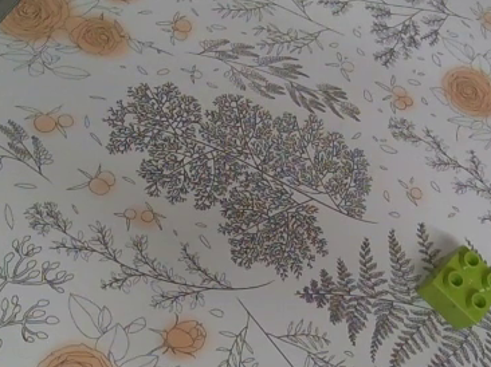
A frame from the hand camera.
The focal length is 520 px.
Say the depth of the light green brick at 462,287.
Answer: Close to 0.272 metres.
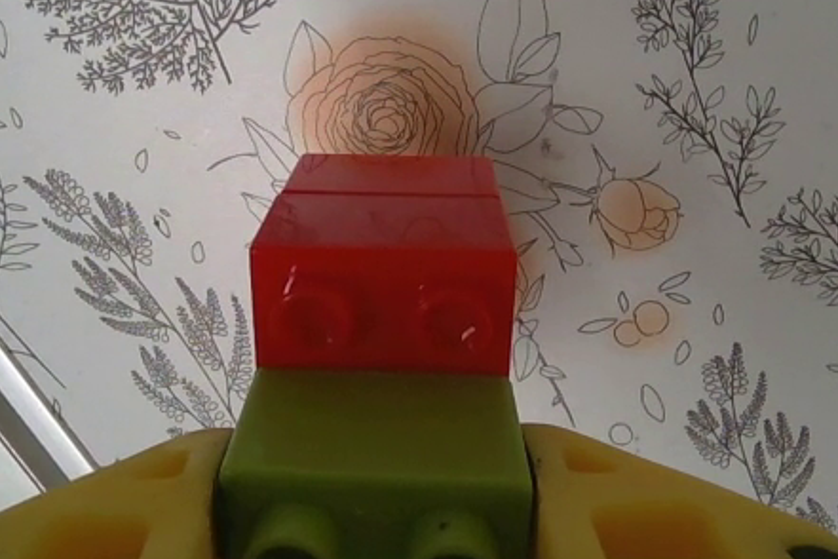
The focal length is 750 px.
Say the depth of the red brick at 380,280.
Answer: Close to 0.091 metres.
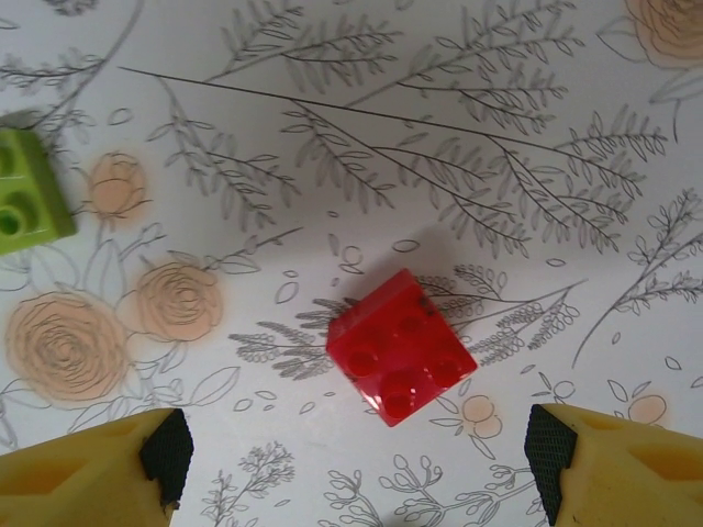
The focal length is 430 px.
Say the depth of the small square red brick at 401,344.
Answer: Close to 0.119 metres.
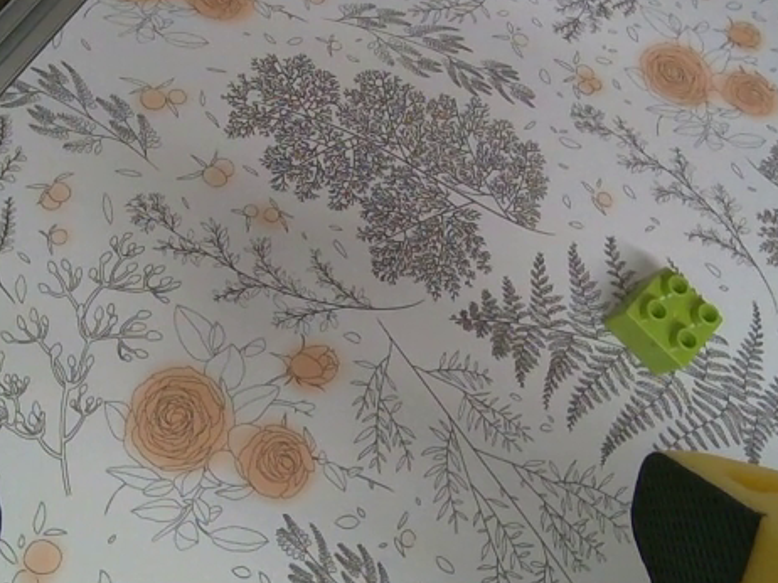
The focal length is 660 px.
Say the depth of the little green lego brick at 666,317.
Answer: Close to 0.265 metres.
